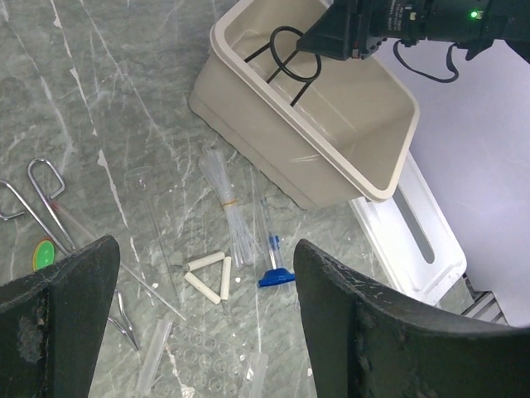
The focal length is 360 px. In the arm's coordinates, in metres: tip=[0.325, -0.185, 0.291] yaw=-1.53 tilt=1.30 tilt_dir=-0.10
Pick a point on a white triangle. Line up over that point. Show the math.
White triangle: pixel (209, 278)
Going straight down, the gripper lands at: (96, 302)
Offset right in the picture ≈ 0.133 m
Offset up in the picture ≈ 0.038 m
Picture right, in the arm's axes = (cos(yaw), sin(yaw)) = (cos(-1.53), sin(-1.53)) = (0.041, -0.999)
Picture up, in the arm's axes = (-sin(yaw), cos(yaw)) = (0.999, 0.041)
Move = offset right * picture right + offset up * picture up = 0.133 * (0.041, -0.999) + 0.038 * (0.999, 0.041) = (0.043, -0.131) m
Target = tip + move = (0.325, -0.185) + (0.043, -0.131) = (0.368, -0.316) m
Length of the move = sqrt(0.043^2 + (-0.131)^2) = 0.138 m
Lined up to begin with (within 0.02 m)? 0.138 >= 0.02, so no
